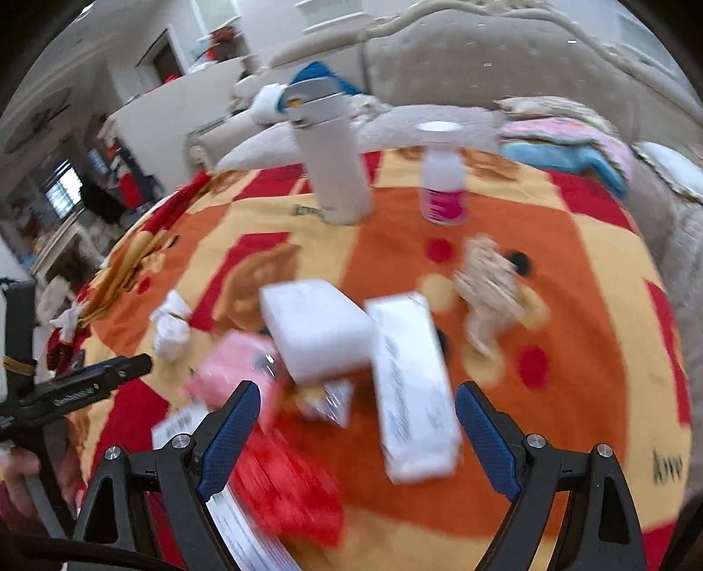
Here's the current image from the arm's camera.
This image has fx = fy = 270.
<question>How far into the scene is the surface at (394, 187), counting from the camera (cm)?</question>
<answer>33.1 cm</answer>
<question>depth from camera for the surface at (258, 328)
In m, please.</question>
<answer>0.242 m</answer>
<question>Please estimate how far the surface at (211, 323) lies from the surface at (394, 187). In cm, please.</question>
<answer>28.2 cm</answer>
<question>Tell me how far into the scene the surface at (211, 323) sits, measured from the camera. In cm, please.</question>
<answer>26.3 cm</answer>
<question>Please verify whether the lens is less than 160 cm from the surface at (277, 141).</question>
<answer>yep</answer>
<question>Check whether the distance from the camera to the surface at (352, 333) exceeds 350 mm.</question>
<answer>nope</answer>
